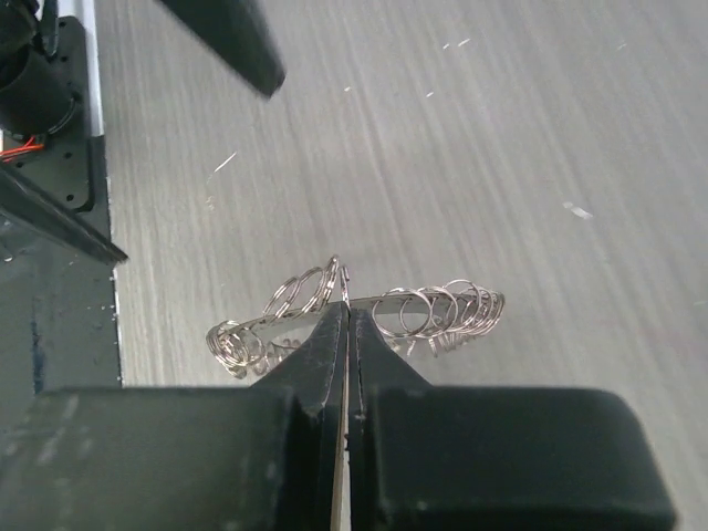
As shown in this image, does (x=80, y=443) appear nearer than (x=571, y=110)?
Yes

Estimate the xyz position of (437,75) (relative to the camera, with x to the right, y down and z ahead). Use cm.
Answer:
(7.3, -16.8, 38.3)

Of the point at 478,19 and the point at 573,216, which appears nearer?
the point at 573,216

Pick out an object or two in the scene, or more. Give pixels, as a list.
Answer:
- keyring (443, 310)

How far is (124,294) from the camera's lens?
33.0 cm

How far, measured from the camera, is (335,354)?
9.8 cm

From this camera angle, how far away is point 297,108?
0.375 meters

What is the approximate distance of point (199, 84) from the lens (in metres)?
0.383

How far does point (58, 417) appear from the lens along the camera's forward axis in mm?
32

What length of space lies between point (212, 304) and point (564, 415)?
32.0cm

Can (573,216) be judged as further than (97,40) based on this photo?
No

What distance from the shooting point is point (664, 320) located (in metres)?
0.320

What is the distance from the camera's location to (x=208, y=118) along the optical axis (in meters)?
0.373

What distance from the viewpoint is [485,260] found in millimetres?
335

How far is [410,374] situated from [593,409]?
2.20 inches

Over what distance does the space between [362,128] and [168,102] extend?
173mm

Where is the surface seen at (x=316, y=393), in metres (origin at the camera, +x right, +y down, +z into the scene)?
(-0.007, 0.022, 0.076)

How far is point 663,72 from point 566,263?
0.686ft
